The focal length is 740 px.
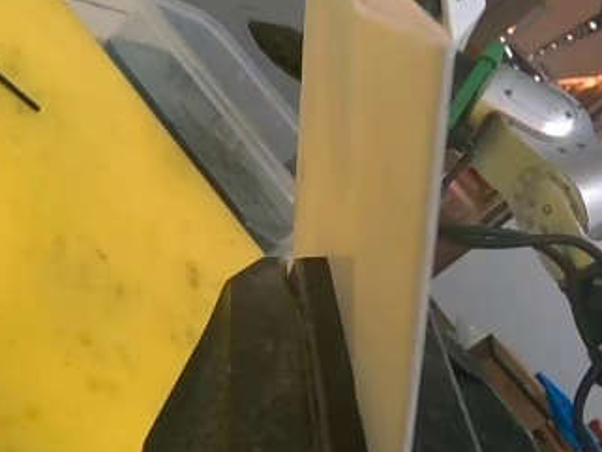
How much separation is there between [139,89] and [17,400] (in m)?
0.310

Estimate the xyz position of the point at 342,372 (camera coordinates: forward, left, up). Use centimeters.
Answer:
(6.6, -0.3, -1.3)

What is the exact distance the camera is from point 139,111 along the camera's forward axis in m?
0.455

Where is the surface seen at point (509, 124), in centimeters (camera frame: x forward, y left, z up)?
(39.5, -10.8, 5.3)

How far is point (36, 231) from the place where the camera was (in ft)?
0.922

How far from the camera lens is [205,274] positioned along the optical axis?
1.227 feet

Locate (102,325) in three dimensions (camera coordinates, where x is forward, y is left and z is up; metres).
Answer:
(0.277, 0.076, -0.038)

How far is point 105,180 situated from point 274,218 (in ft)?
0.434

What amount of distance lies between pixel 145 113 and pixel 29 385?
0.863 feet

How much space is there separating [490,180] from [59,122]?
235 mm

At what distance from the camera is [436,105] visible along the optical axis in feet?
0.169

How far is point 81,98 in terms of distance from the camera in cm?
39.7

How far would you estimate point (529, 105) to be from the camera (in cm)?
39.9

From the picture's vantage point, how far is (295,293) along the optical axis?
78 millimetres

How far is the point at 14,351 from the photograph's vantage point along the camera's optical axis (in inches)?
8.99

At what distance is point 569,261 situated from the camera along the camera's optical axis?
397 millimetres

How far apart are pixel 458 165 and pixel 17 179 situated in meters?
0.245
